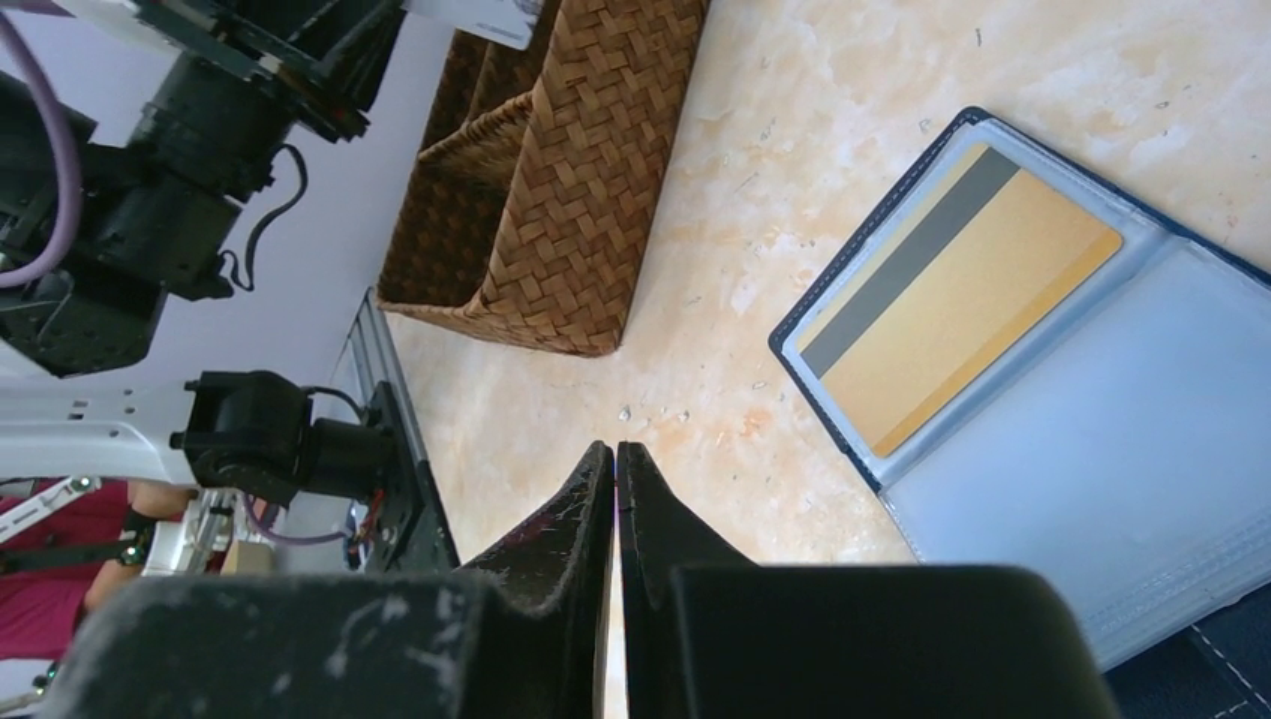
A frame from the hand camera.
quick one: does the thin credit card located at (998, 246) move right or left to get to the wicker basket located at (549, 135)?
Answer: left
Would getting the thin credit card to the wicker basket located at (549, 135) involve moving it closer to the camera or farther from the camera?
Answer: farther
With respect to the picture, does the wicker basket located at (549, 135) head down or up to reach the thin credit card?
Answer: down
